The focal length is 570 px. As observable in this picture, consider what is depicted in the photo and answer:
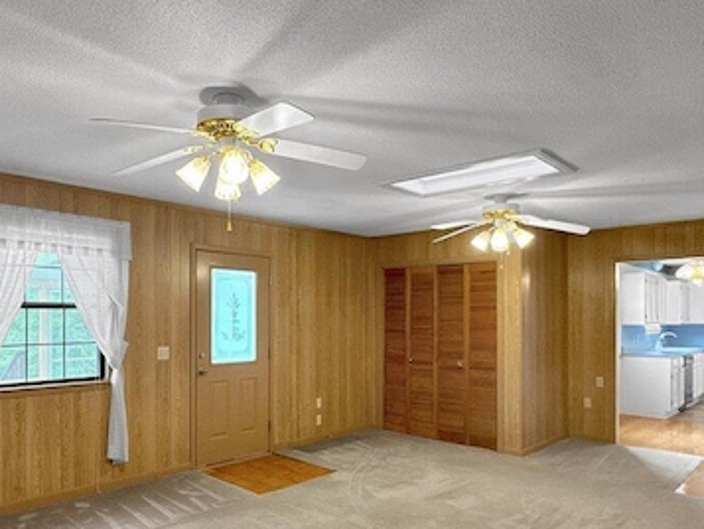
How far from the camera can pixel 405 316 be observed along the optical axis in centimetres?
714

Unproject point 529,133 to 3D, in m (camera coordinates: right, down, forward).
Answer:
(0.95, -0.71, 3.26)

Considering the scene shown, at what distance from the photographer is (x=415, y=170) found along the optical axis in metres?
4.02

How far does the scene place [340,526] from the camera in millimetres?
3843

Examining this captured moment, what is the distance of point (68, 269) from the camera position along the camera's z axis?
4.25 metres

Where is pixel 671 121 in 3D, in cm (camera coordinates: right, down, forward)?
(161, -72, 312)

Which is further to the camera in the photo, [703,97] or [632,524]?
[632,524]

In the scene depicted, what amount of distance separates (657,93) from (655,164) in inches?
53.9

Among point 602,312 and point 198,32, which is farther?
point 602,312

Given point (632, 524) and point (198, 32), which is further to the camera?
point (632, 524)

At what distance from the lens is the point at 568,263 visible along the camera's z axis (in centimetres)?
708

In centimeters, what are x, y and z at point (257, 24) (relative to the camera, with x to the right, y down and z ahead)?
(-33, -82, 196)

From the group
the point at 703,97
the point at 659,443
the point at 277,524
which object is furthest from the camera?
the point at 659,443

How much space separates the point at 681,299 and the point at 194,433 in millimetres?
9110

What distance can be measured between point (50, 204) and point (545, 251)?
5195 millimetres

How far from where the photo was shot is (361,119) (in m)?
2.96

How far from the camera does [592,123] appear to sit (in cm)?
312

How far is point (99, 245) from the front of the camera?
14.6 ft

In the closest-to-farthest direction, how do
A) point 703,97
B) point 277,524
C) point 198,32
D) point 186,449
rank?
point 198,32
point 703,97
point 277,524
point 186,449

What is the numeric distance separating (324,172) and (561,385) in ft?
14.8

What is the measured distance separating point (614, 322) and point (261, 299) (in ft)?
13.1

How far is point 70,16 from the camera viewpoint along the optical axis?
188cm

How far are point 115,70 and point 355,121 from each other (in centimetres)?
121
